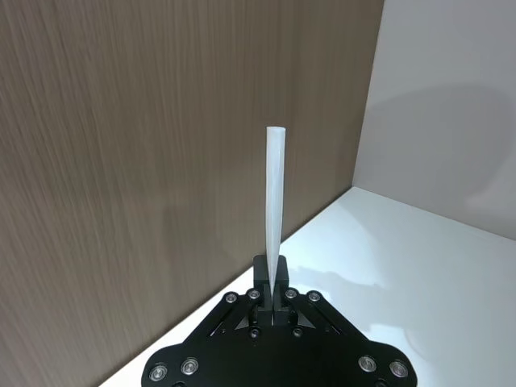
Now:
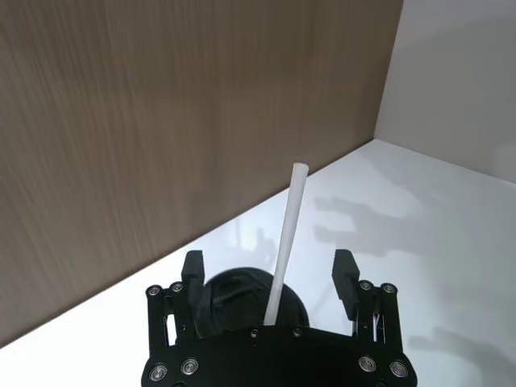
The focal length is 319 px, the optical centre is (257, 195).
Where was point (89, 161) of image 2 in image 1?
[78, 268]
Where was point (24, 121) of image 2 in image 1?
[12, 246]
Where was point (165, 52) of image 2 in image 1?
[154, 152]
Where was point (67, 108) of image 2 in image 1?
[57, 224]
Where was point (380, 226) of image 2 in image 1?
[366, 287]
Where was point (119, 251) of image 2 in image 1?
[109, 346]
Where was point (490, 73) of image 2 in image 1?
[455, 131]
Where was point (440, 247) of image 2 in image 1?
[426, 307]
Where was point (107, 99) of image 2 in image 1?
[97, 207]
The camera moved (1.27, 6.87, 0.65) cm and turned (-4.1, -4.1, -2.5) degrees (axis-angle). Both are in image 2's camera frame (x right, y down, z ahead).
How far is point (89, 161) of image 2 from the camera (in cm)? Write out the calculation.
Same point in image 1: (78, 268)
Lens distortion: small
With the camera's turn undone = (78, 268) rotated by (4.1, 4.1, 2.5) degrees = (107, 235)
Parallax in y = 235 - 161 = 74 px
Pixels from centre = 235 - 195 = 40 px
Depth = (focal length × move down - pixels from centre × move ahead) / parallax = (319 × 6.87 - 40 × 0.65) / 74 = (2191.53 - 26) / 74 = 2165.53 / 74 = 29.3 cm
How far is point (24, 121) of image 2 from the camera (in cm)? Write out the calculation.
Same point in image 1: (12, 246)
Lens distortion: small
With the camera's turn undone = (12, 246) rotated by (4.1, 4.1, 2.5) degrees = (47, 211)
Parallax in y = 211 - 121 = 90 px
Pixels from centre = 211 - 195 = 16 px
Depth = (focal length × move down - pixels from centre × move ahead) / parallax = (319 × 6.87 - 16 × 0.65) / 90 = (2191.53 - 10.4) / 90 = 2181.13 / 90 = 24.2 cm
